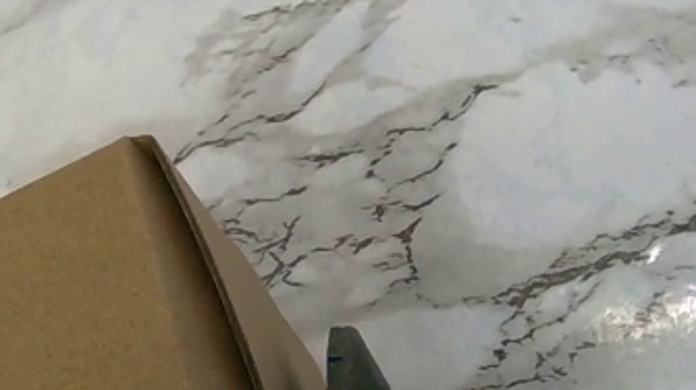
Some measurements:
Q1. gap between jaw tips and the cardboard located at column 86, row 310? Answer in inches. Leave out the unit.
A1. 1.9

